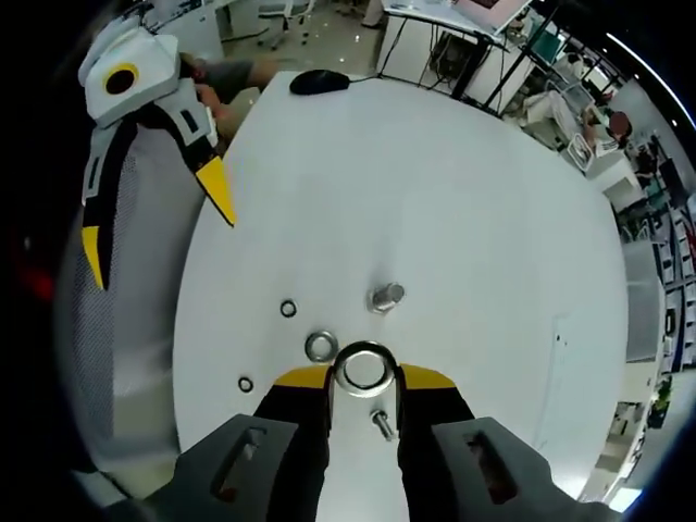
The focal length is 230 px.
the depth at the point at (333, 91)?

about 12.8 inches

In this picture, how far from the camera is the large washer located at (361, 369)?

about 9.0 inches

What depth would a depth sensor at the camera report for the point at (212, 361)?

about 8.2 inches

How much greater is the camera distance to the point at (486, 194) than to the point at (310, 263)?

about 2.2 inches

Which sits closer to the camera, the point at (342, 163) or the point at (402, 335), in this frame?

the point at (402, 335)

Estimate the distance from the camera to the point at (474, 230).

about 11.2 inches

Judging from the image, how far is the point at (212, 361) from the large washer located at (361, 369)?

about 6.7 inches

